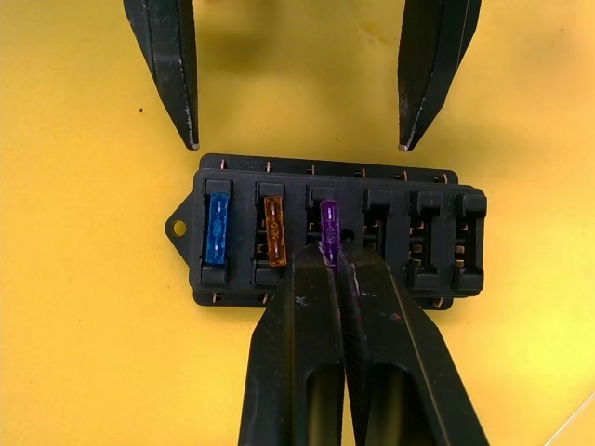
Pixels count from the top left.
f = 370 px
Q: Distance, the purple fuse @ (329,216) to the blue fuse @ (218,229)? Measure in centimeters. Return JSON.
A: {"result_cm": 3.3}
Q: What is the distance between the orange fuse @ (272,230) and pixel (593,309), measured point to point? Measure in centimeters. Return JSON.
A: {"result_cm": 14.8}
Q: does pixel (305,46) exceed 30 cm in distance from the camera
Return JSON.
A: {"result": false}
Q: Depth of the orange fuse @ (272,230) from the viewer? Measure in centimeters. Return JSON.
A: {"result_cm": 10.2}
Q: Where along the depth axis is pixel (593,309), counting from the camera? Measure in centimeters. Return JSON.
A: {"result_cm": 15.3}
